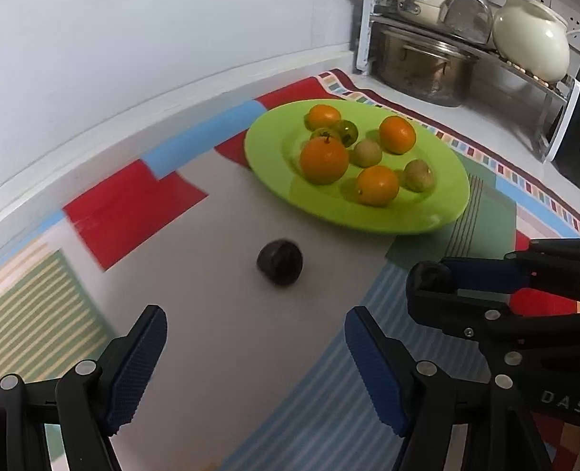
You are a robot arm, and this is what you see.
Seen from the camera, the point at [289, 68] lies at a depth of 35.2 centimeters.
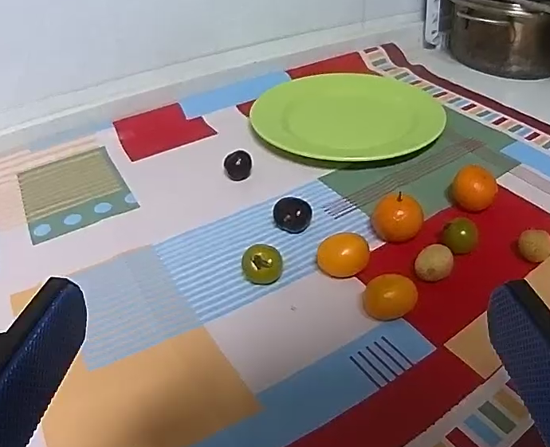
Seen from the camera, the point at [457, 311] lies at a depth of 32.1 centimeters.
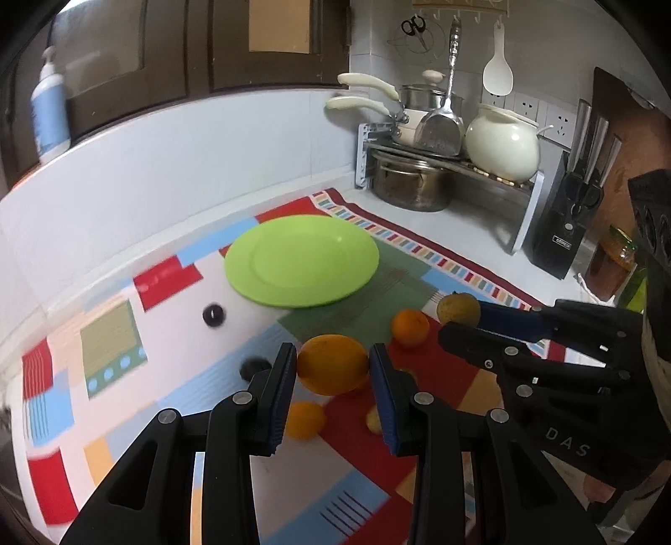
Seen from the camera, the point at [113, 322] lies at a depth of 26.8 centimeters.
